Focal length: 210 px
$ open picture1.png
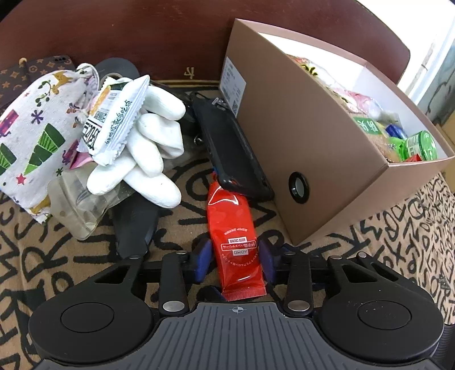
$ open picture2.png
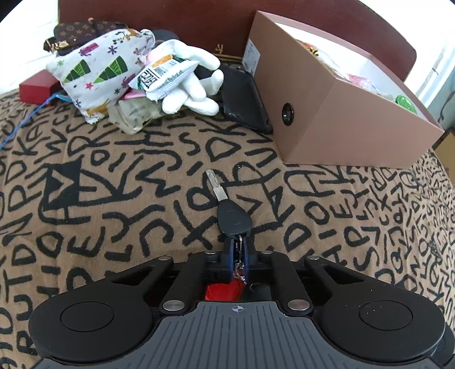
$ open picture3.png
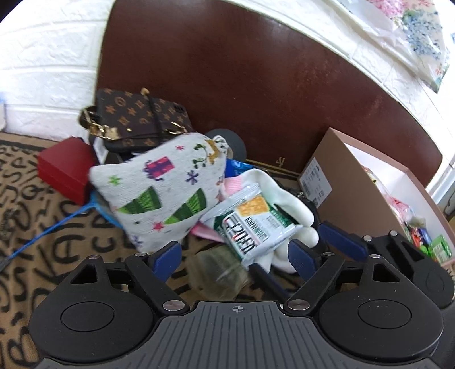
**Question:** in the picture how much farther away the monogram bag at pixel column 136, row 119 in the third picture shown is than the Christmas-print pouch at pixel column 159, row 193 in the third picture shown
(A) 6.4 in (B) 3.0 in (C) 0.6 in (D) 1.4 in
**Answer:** D

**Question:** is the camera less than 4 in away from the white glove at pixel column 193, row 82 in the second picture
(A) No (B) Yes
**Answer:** A

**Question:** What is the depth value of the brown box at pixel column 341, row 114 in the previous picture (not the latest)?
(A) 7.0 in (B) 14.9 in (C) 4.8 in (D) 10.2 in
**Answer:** A

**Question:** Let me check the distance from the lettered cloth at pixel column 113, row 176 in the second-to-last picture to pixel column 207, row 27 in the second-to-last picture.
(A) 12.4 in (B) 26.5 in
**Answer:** A

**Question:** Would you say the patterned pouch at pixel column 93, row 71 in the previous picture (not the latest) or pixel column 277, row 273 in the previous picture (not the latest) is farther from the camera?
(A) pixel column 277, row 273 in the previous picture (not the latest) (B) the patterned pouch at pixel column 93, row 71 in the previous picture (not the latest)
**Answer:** B

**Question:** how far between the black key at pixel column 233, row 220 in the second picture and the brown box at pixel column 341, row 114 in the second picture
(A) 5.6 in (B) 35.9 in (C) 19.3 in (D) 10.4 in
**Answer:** A

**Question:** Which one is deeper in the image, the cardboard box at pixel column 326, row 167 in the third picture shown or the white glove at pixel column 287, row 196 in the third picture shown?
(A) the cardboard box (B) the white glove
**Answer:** A

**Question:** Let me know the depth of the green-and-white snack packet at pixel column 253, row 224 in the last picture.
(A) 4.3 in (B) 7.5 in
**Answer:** B

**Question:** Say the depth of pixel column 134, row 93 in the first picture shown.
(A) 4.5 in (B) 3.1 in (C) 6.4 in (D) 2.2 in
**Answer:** A

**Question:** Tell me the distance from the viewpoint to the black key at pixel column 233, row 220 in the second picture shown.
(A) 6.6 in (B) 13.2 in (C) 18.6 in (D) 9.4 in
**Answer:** A

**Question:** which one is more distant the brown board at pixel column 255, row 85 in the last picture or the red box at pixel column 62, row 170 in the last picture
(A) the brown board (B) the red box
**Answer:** A

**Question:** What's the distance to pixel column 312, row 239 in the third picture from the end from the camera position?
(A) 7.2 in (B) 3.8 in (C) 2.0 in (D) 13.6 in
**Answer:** A

